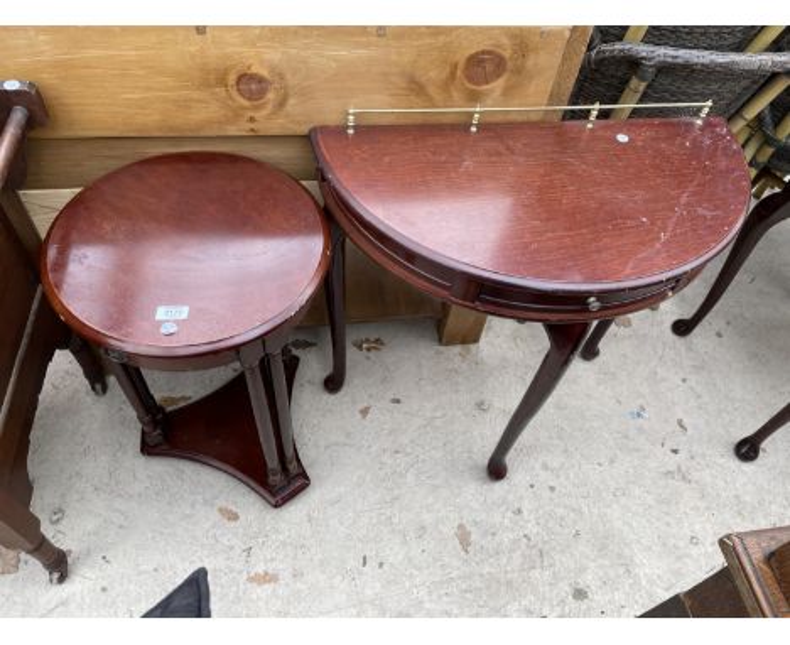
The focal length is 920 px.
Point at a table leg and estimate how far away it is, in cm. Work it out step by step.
Pixel: (336, 309)
Edge pixels: (335, 392), (336, 225)
Apparent span = sqrt((336 - 335)^2 + (392 - 225)^2) = 167 px
True span ≈ 38.0 cm
Distance from the camera = focal length * true span / apparent span = 920 * 38.0 / 167 = 209.3 cm
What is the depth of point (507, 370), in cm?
251.0
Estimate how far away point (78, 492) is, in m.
2.17
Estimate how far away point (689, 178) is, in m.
1.77
